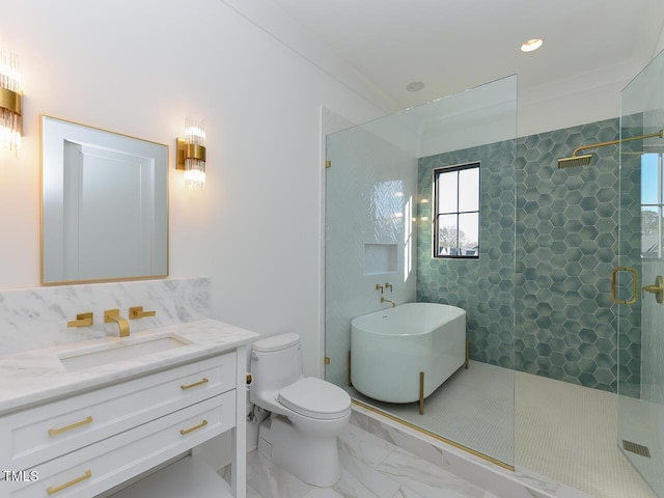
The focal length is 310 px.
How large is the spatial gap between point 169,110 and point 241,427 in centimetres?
157

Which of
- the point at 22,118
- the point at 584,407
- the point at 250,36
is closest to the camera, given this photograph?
the point at 22,118

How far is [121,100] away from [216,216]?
26.8 inches

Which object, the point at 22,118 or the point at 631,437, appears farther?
the point at 631,437

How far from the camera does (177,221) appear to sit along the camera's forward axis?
63.7 inches

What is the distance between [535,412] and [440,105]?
245 centimetres

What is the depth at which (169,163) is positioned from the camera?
1586mm

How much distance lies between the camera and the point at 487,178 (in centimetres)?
221

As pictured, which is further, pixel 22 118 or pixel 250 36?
pixel 250 36

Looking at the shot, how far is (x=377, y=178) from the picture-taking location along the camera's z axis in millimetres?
2756

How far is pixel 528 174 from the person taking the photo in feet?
10.0

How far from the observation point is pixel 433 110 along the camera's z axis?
2311mm

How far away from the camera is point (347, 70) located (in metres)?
2.65

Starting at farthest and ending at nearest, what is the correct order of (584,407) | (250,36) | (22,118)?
(584,407) → (250,36) → (22,118)

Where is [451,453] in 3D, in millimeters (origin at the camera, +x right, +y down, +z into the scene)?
(698, 1193, 1810)

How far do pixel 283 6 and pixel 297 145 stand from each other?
87 centimetres

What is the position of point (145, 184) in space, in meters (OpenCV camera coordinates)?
(-0.90, -0.31, 1.50)

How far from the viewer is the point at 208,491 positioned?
4.55 ft

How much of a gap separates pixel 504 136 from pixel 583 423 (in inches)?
83.9

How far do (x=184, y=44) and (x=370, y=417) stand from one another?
2.57 meters

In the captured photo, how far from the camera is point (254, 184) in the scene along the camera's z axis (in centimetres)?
197

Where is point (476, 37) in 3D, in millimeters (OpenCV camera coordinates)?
(1057, -1542, 2270)
